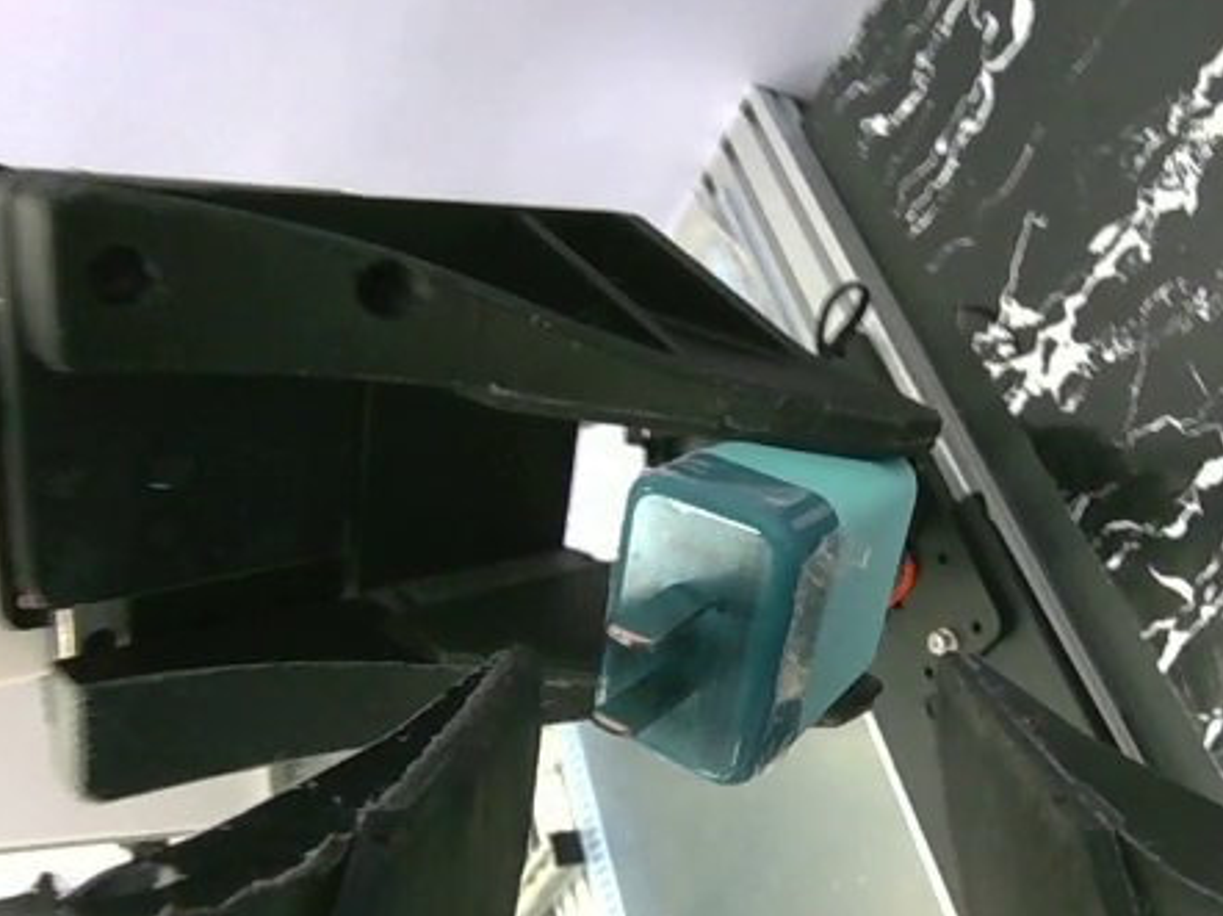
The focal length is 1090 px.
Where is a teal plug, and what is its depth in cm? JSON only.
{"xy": [753, 576], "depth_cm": 13.4}
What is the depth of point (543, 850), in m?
0.878
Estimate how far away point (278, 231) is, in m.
0.138
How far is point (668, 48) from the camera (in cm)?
66.1
